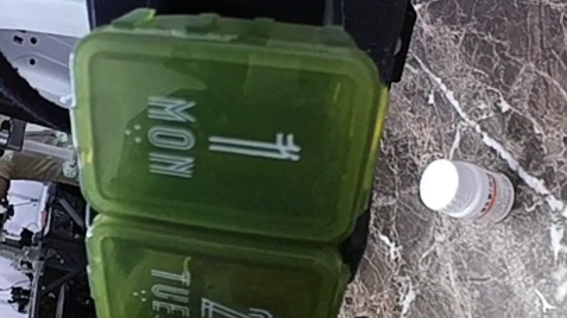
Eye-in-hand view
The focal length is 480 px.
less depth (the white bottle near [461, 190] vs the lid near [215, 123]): lid
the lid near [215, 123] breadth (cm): 2.9
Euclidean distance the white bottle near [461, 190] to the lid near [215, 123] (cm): 21.9
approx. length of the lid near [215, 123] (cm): 4.1
